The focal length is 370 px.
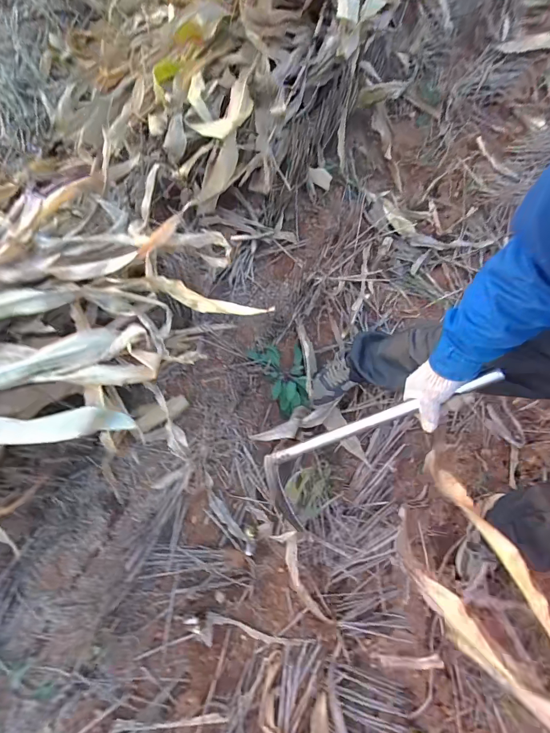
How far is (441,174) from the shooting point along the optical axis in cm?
151.4

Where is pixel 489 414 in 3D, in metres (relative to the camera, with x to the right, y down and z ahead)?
(0.742, 0.165, 1.281)

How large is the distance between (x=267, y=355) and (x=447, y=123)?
1.40 m

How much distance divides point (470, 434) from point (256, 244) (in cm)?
97.0

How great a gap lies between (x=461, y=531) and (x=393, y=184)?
1323mm

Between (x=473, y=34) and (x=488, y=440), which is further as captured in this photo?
(x=473, y=34)

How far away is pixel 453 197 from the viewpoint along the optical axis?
4.816 feet

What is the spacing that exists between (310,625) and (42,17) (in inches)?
103.86

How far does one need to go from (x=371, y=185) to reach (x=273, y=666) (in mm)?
1593

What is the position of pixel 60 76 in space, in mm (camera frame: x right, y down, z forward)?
(-985, -1330, 1696)

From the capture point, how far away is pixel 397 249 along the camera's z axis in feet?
4.50

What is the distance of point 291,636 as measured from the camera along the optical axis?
922mm

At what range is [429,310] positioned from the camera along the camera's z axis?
1.29 meters

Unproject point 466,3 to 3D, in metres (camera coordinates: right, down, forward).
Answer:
(0.960, -1.822, 1.856)

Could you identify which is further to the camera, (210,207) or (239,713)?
(210,207)

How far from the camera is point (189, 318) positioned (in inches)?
43.07

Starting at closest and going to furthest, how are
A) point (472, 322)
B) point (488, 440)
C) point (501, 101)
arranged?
point (472, 322) < point (488, 440) < point (501, 101)

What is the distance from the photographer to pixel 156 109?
1.26 m

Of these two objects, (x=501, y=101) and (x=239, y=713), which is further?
(x=501, y=101)

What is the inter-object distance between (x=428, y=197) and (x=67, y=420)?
1440mm

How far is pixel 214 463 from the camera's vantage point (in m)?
0.95

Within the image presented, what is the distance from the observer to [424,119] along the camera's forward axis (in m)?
1.62

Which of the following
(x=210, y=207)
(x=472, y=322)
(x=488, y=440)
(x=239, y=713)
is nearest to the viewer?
(x=472, y=322)
